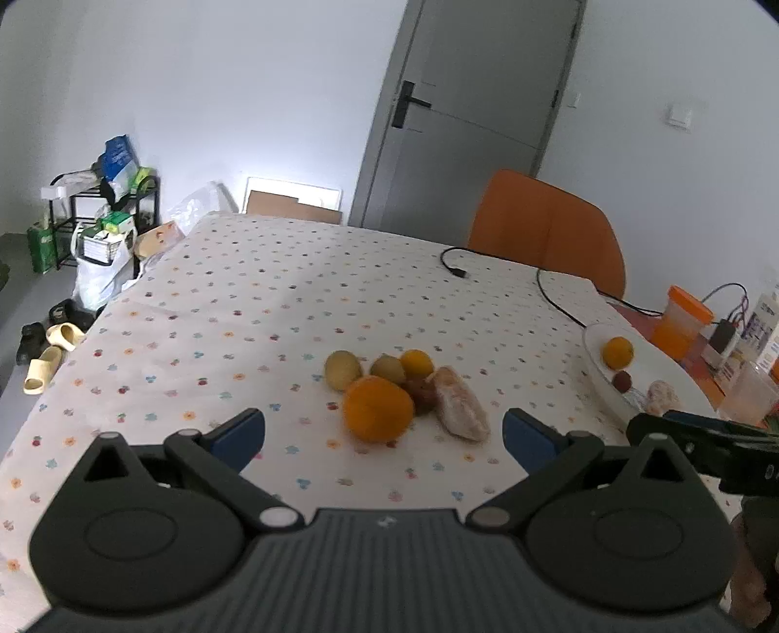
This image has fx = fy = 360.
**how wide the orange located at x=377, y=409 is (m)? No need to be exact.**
0.04 metres

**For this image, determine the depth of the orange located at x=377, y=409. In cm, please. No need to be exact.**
20 centimetres

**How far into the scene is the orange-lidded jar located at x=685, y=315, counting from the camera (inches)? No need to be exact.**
18 inches

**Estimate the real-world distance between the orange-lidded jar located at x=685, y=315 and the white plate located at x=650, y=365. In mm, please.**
188 millimetres

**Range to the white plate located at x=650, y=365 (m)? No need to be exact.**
0.37 metres

